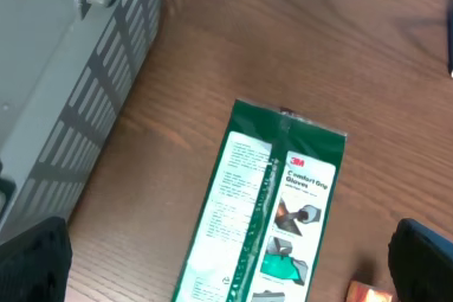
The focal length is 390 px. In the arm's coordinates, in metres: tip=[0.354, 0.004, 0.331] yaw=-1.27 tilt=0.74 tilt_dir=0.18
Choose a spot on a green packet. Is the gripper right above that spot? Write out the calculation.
Green packet: at (250, 264)
Spot straight below the gripper: (189, 219)
Offset right in the picture: about 0.065 m
Offset up in the picture: about -0.044 m
Picture right, in the arm's axes = (cos(yaw), sin(yaw)) = (cos(-1.27), sin(-1.27)) = (0.296, -0.955)
Picture up, in the arm's axes = (-sin(yaw), cos(yaw)) = (0.955, 0.296)
Move = offset right * picture right + offset up * picture up = 0.065 * (0.296, -0.955) + (-0.044) * (0.955, 0.296) = (-0.023, -0.075) m
New position = tip + move = (0.354, 0.004) + (-0.023, -0.075) = (0.331, -0.071) m
Distance to move = sqrt((-0.023)^2 + (-0.075)^2) = 0.078 m
Lined up (within 0.02 m)? 0.078 >= 0.02, so no
